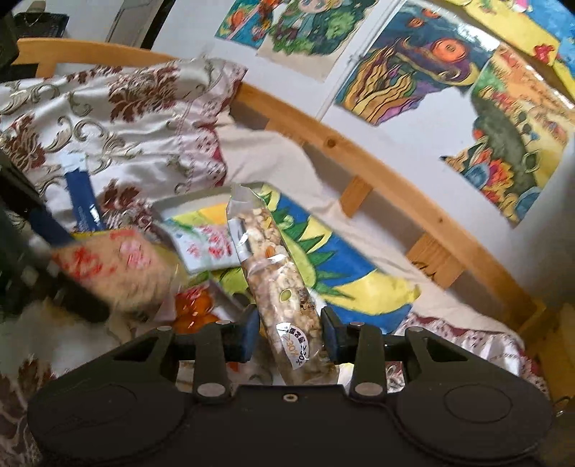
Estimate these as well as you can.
Depth to the floral bedspread at (137, 118), please. Give it in inches. Digits only. 17.1
depth from camera for the dinosaur drawing at (344, 266)
Give it in inches. Digits only. 17.7
Identify whichever of the point at (412, 256) and the blue flat pack at (80, 202) lies farther from the camera. point at (412, 256)
In the actual world, the orange snack bag at (194, 312) is how far from the dinosaur drawing at (344, 266) in inches? Digits only. 10.7
Camera-to-point at (118, 152) range in inches? Digits only. 15.4
Camera-to-wooden bed rail at (395, 179) range in inches? Digits only. 19.9
which one is more distant the orange snack bag at (194, 312) or the point at (360, 142) point at (360, 142)
Has the point at (270, 326) got more than 3 inches of space between it and the camera? Yes or no? yes
